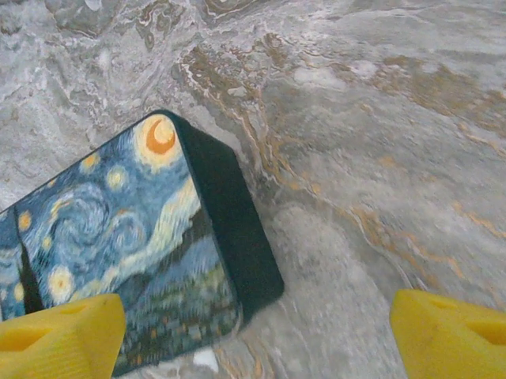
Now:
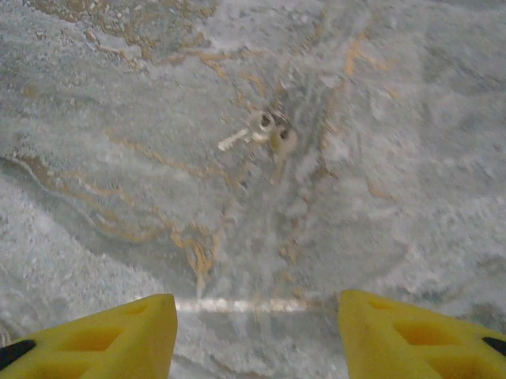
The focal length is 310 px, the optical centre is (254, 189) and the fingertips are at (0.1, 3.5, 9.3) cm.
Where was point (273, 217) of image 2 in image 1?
out of view
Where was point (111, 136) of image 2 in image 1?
[457, 210]
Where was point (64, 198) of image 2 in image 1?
[386, 255]
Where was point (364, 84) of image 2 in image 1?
out of view
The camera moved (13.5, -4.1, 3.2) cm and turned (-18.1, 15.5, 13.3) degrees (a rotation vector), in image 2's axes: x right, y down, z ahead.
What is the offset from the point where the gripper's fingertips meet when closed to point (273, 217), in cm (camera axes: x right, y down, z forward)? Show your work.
In image 1: out of view, so can't triangulate
Depth ≈ 16.2 cm
Right of the camera = (x − centre x) × depth ÷ focal length = (273 − 254) × 16.2 ÷ 310 = 1.0 cm
Down from the camera = (y − centre y) × depth ÷ focal length = (217 − 189) × 16.2 ÷ 310 = 1.5 cm
Offset = (right, down, depth) − fingertips = (1.0, 1.5, 16.2) − (0.1, 3.5, 9.3) = (0.9, -2.0, 6.9) cm
Is that point where the fingertips would close? no
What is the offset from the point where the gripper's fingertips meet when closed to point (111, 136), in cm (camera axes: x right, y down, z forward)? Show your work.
In image 1: (457, 210)
Lens distortion: small
With the camera's turn undone = (457, 210) rotated by (18.1, -15.5, -13.3) degrees = (348, 79)
Disparity in x = 348 − 111 = 237 px
Pixels from centre = 348 − 254 = 94 px
Depth = (focal length × move right − pixels from centre × move ahead) ÷ disparity = (310 × 13.5 − 94 × 3.2) ÷ 237 = (4185 − 300.8) ÷ 237 = 3884.2 ÷ 237 = 16.4 cm
Right of the camera = (x − centre x) × depth ÷ focal length = (111 − 254) × 16.4 ÷ 310 = -7.6 cm
Down from the camera = (y − centre y) × depth ÷ focal length = (136 − 189) × 16.4 ÷ 310 = -2.8 cm
Offset = (right, down, depth) − fingertips = (-7.6, -2.8, 16.4) − (0.1, 3.5, 9.3) = (-7.7, -6.3, 7.1) cm
Is that point where the fingertips would close? no
